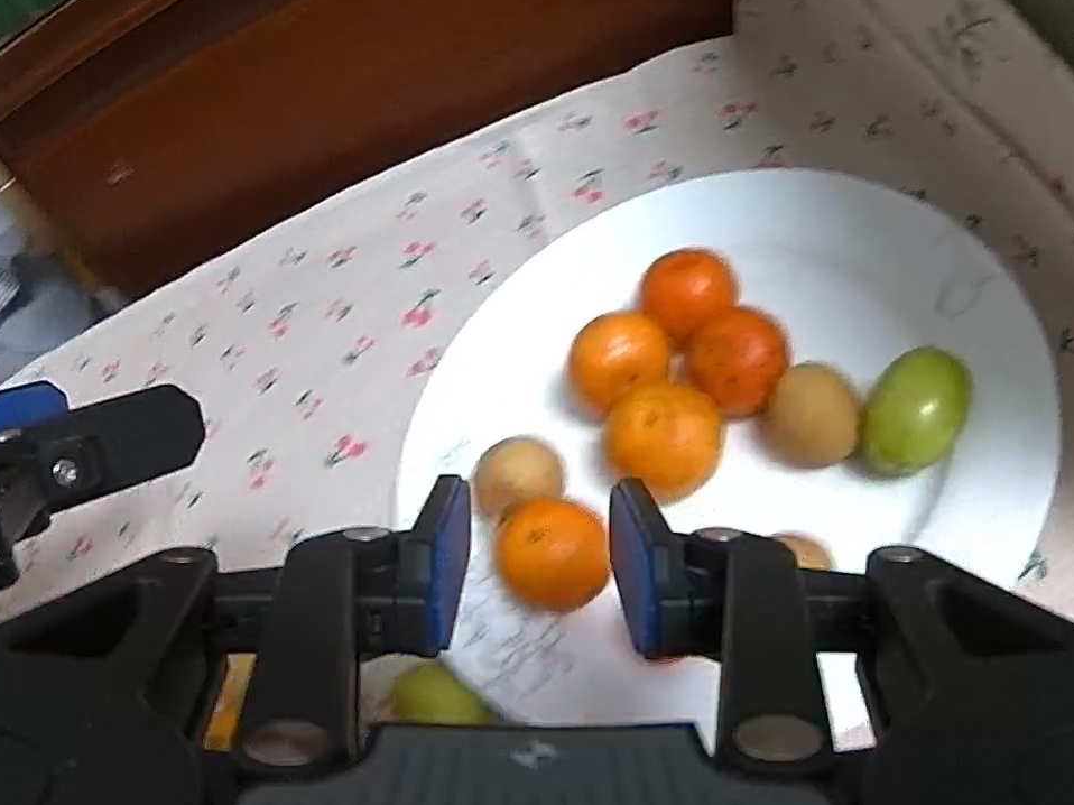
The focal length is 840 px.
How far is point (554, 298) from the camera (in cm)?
30.8
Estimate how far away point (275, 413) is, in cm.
34.3
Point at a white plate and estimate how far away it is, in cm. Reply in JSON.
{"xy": [863, 271], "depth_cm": 25.9}
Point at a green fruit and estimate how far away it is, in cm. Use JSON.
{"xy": [913, 418], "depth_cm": 20.1}
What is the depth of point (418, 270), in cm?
36.4
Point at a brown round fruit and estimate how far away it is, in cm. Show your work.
Location: (813, 408)
Edges: (810, 362), (810, 466)
Apparent span = 466 - 362 = 104 px
True span ~ 2.9 cm
Distance = focal length * true span / apparent span = 840 * 2.9 / 104 = 23.4 cm
